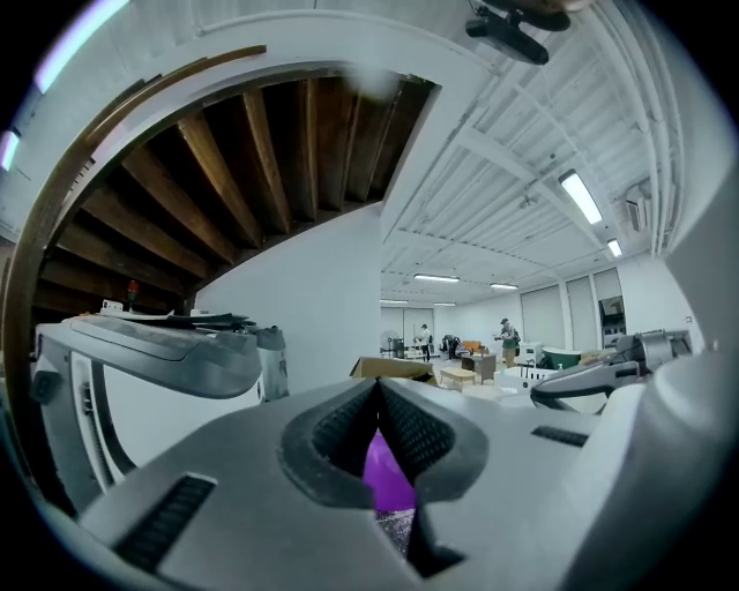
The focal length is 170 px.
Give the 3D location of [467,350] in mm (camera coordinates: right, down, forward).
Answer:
(2726, 1655, 4610)

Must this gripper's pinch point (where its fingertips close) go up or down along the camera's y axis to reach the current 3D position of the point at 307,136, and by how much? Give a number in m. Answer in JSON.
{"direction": "up", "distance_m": 0.905}

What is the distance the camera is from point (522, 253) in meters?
3.05

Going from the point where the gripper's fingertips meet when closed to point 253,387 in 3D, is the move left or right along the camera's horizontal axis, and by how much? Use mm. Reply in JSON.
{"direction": "left", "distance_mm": 317}

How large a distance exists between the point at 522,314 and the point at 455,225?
4.48m

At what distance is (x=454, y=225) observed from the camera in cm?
240.7

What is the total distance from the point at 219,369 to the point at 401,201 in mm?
1854

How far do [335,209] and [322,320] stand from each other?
3.518 feet

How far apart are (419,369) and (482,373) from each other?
11.464ft

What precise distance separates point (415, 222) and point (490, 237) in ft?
4.68

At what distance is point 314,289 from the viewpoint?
4.951 ft

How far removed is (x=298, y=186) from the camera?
108.4 centimetres

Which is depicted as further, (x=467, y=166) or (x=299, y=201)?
(x=467, y=166)

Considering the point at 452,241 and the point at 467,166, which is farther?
the point at 452,241

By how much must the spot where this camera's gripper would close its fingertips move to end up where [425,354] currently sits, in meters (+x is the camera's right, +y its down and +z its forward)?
(1.605, 1.854, 5.030)

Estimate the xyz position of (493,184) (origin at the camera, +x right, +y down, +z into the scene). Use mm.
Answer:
(1338, -1227, 1529)

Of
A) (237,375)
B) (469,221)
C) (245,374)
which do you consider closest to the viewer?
(237,375)

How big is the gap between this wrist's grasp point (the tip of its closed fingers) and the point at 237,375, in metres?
0.38

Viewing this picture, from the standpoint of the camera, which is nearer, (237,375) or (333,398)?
(333,398)

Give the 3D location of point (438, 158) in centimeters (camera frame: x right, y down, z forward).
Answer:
(50.0, -105.0, 110.8)

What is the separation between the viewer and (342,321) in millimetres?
1575

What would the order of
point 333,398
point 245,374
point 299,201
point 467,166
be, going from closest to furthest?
point 333,398
point 245,374
point 299,201
point 467,166

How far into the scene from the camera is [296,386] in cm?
135.8

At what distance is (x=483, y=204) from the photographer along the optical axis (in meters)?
1.89

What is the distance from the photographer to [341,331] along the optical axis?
61.42 inches

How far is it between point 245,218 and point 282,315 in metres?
0.82

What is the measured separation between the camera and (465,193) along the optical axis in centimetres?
173.7
